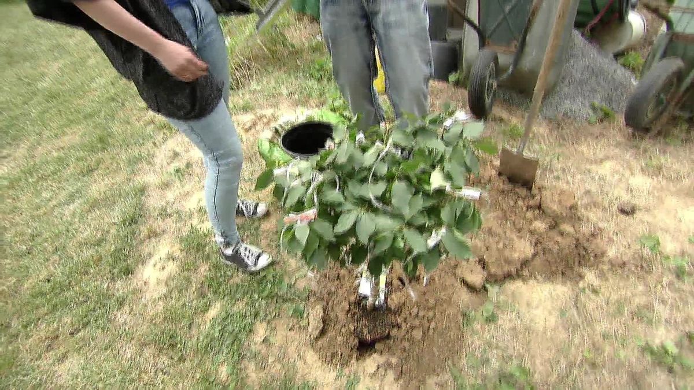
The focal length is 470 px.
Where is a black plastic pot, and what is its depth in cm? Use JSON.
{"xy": [306, 138], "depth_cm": 230.0}
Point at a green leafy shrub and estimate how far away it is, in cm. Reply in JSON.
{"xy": [381, 195], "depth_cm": 151.8}
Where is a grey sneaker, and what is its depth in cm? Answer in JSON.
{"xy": [246, 257], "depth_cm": 238.3}
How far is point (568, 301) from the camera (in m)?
2.123
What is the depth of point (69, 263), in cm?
268.2
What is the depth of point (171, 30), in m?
1.527
